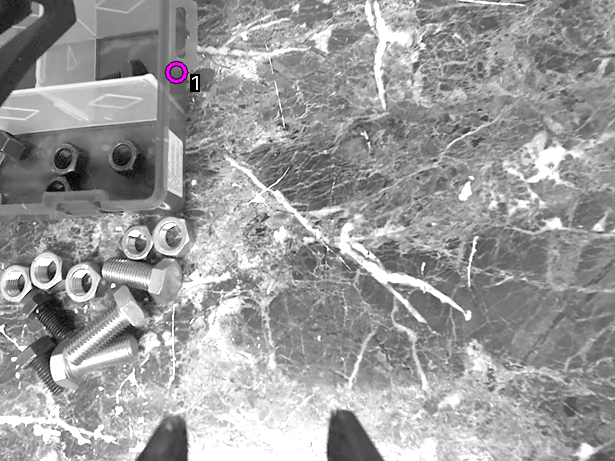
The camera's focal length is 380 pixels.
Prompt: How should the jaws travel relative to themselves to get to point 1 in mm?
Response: left: 49, up: 54, forward: 192

